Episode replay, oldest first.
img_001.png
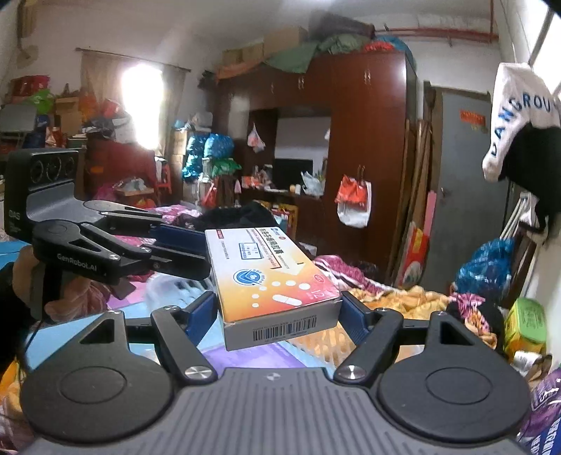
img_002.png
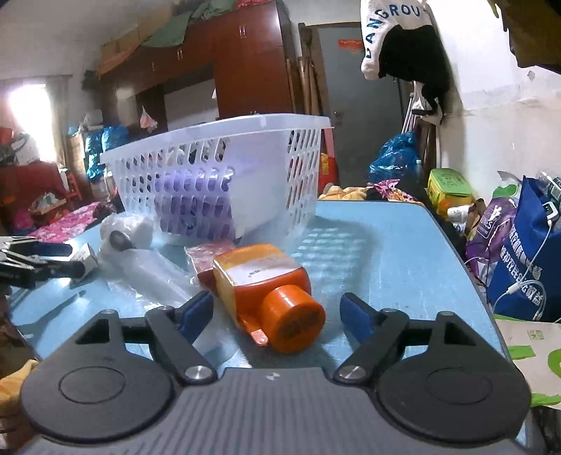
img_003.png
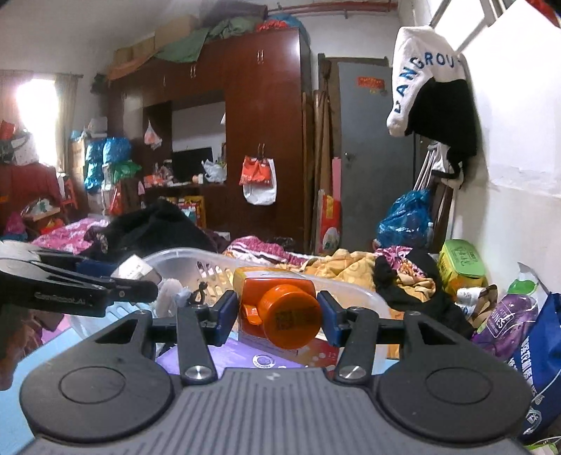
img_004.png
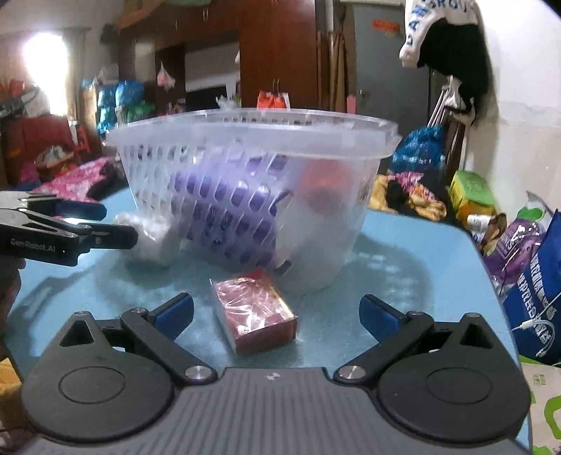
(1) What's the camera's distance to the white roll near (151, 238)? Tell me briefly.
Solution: Roughly 0.7ft from the viewpoint.
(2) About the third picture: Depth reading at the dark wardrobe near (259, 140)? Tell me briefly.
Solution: 7.7ft.
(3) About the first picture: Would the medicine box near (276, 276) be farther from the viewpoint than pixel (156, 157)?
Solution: No
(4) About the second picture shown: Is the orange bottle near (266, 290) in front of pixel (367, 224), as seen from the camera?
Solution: Yes
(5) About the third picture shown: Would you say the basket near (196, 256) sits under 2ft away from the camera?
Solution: Yes
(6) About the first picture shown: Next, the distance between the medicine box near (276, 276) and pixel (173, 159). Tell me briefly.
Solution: Just about 12.4ft.
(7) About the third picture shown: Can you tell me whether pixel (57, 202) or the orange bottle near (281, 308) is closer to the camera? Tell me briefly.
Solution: the orange bottle near (281, 308)
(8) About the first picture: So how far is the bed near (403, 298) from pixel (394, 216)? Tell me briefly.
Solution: Just about 4.3ft.
